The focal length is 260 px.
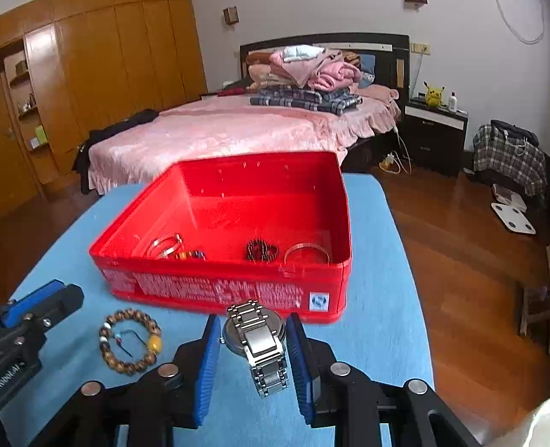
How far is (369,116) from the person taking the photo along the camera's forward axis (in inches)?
57.65

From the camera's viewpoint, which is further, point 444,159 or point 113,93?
point 113,93

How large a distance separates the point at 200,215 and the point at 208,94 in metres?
3.247

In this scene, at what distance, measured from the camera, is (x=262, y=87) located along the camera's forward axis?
56.17 inches

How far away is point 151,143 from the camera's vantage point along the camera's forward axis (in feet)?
3.204

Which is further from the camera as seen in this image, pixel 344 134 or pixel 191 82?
pixel 191 82

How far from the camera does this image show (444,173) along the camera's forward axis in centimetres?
158.8

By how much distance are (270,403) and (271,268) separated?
0.097m

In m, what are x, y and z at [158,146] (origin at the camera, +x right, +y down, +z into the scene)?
(-0.440, -0.308, 0.909)

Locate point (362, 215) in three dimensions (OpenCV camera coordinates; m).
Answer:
(0.117, -0.013, 0.337)

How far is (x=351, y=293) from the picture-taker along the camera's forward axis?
0.753 ft

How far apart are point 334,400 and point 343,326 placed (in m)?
0.149

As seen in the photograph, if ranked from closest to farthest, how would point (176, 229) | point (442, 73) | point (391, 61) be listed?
point (176, 229) < point (442, 73) < point (391, 61)

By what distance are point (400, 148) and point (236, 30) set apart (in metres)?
2.377

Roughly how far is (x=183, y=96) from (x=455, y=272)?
3589 millimetres

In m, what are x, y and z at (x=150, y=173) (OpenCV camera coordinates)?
(-0.392, -0.169, 0.758)

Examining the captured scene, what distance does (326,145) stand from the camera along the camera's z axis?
1176 mm

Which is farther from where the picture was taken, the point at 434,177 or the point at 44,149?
the point at 44,149

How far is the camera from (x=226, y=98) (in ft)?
6.765

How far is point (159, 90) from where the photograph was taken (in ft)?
9.358

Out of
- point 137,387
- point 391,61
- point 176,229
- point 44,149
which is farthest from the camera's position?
point 44,149

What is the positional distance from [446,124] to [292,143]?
48.33 inches

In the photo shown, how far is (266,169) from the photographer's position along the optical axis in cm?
37.4
